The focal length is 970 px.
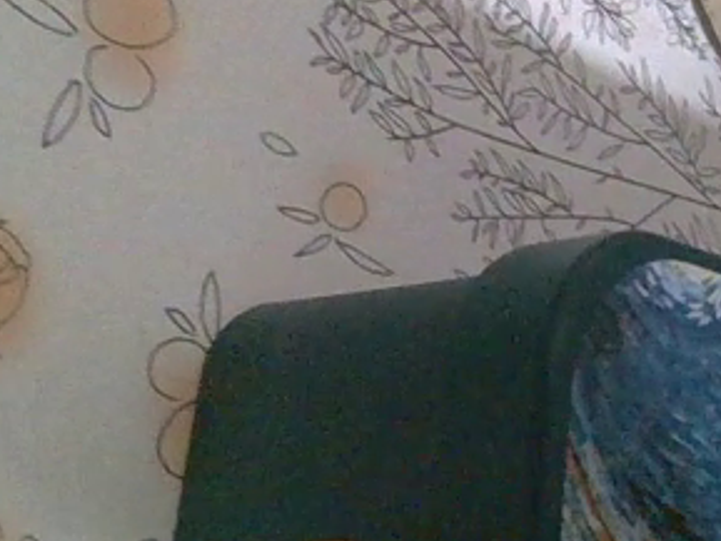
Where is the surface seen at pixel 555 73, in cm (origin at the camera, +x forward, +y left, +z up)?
(19.1, -3.9, 4.0)

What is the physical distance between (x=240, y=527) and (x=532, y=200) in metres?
0.089

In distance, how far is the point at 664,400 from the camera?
89mm

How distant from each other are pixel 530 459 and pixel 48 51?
3.61 inches

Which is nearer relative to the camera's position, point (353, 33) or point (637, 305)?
point (637, 305)

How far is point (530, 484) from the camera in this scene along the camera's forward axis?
80 millimetres

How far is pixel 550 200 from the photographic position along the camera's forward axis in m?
0.187

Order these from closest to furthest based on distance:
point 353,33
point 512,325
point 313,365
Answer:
1. point 512,325
2. point 313,365
3. point 353,33

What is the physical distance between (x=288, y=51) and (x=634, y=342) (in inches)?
3.52

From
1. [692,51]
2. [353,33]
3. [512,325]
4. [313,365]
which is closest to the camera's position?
[512,325]

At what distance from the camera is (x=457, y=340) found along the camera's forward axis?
0.092 metres

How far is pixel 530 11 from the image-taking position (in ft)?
0.619

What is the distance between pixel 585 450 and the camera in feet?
0.271

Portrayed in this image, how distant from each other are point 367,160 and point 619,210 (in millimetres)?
62

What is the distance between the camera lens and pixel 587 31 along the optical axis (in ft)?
0.646

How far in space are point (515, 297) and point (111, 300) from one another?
0.231 feet

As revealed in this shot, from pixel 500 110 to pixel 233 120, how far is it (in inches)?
2.15

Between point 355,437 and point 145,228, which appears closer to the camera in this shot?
point 355,437

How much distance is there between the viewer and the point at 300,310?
0.425ft

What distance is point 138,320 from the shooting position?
14.2cm

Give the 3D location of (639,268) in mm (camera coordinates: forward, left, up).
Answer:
(89, -26, 0)

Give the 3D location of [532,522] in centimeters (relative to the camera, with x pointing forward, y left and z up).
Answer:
(7.9, -1.4, -2.1)

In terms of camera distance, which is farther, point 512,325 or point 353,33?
point 353,33
